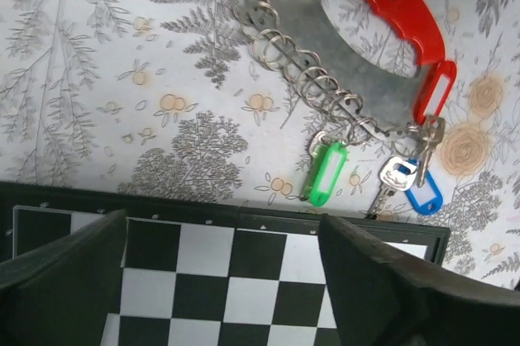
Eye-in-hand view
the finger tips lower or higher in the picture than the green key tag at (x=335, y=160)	lower
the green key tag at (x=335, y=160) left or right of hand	right
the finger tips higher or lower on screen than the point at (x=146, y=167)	lower
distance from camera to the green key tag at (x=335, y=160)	0.253 meters
